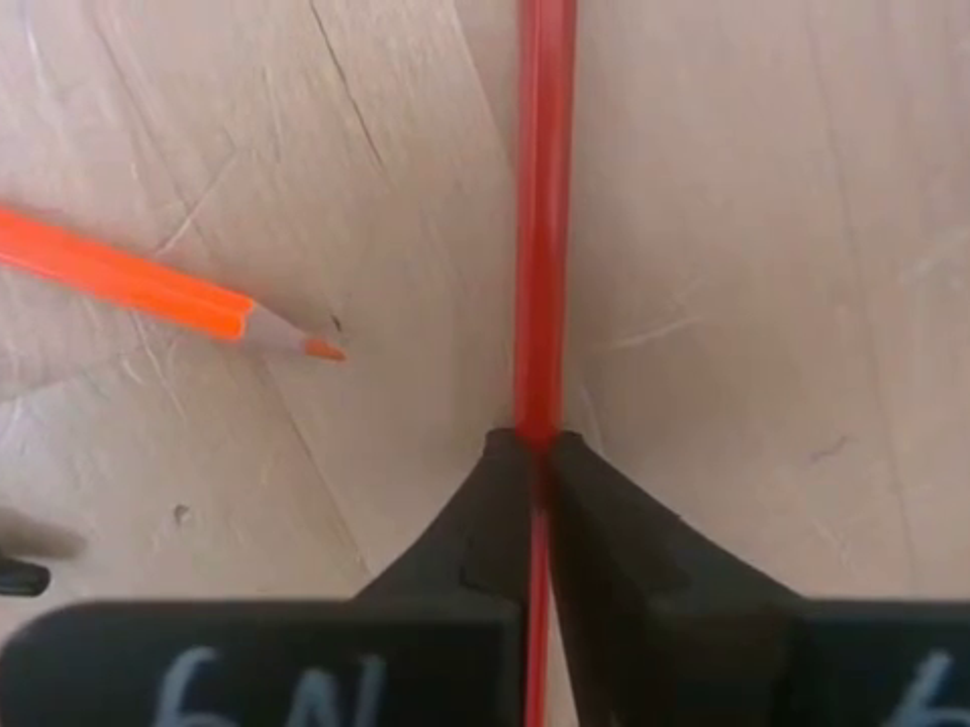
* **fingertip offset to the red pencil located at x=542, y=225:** left by 1 millimetre, then up by 40 millimetres, then forward by 1 millimetre
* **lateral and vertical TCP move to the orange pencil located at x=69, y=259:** left by 69 millimetres, then up by 37 millimetres
